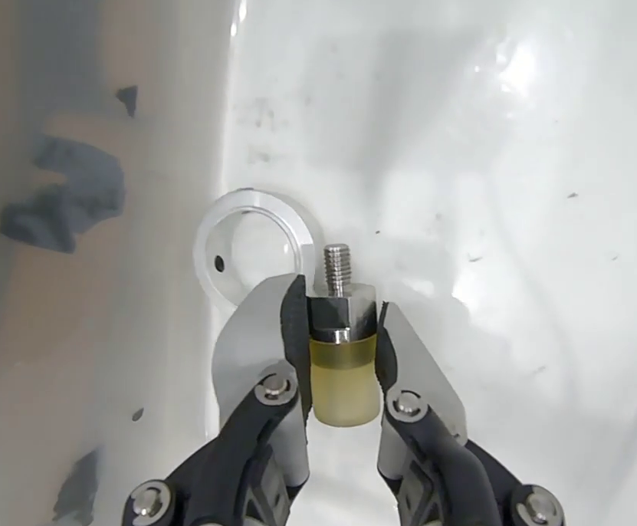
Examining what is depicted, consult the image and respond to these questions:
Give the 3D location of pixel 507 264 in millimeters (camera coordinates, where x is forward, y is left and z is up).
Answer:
(121, -63, 0)

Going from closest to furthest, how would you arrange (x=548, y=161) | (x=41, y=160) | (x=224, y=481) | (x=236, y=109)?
1. (x=224, y=481)
2. (x=41, y=160)
3. (x=548, y=161)
4. (x=236, y=109)

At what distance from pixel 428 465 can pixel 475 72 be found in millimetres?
115

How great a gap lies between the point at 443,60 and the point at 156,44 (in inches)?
3.41

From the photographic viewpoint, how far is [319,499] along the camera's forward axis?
15.4 centimetres

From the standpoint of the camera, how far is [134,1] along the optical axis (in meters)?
0.10

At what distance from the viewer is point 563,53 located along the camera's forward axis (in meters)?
0.11

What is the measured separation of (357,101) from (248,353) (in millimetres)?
91

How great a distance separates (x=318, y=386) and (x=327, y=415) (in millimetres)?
11

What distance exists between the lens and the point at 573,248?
0.376 feet

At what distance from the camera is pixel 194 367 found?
154 mm

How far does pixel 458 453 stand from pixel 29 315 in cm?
10.8

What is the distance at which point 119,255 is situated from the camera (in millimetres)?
115

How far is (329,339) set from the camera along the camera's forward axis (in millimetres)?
116

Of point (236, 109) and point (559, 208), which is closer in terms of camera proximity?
point (559, 208)

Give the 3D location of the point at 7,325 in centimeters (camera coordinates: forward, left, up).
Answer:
(8.7, 7.5, -1.5)

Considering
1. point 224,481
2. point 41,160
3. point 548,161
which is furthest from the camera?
point 548,161

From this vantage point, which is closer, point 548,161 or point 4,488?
point 4,488

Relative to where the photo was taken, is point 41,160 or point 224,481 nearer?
point 224,481

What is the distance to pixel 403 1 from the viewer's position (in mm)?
122

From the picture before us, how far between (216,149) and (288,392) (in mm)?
98

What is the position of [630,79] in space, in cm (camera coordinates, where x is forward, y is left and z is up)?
(10.6, -9.2, 5.5)

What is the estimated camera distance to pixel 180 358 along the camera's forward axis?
0.15m
